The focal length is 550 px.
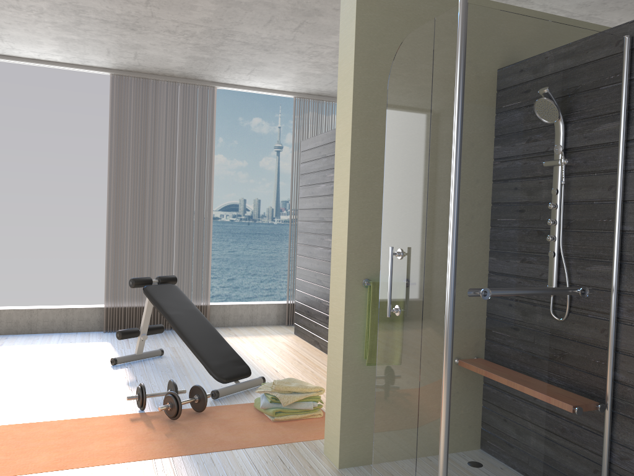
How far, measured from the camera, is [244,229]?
36.3m

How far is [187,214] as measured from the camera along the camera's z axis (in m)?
6.09

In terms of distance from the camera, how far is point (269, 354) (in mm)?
5164

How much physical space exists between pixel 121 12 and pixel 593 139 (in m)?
3.45

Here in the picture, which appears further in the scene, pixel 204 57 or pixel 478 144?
pixel 204 57

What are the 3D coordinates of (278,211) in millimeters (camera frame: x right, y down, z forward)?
(-2532, -1762, 35930)

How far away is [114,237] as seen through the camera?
5.84m

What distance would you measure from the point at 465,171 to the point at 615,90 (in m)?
0.81

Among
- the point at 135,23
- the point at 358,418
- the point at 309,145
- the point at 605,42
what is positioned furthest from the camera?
the point at 309,145

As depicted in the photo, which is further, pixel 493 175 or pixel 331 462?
pixel 331 462

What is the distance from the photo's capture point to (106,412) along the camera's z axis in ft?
11.4

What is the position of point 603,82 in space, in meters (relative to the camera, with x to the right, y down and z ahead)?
(1.16, -0.63, 2.23)

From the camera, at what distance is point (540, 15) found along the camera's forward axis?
3.16 meters

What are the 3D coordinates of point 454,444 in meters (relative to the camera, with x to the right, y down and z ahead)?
(0.51, 0.76, 2.03)

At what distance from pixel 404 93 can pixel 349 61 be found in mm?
586

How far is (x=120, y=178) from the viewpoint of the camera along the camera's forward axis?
5821mm

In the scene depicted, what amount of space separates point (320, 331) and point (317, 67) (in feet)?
8.50

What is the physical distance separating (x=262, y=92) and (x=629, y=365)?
16.4ft

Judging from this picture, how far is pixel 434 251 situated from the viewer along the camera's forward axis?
2.10 meters

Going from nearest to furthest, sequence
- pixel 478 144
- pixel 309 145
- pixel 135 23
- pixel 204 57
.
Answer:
pixel 478 144
pixel 135 23
pixel 204 57
pixel 309 145

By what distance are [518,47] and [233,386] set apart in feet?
9.55

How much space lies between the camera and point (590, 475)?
2290 millimetres

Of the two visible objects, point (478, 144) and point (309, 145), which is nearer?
point (478, 144)
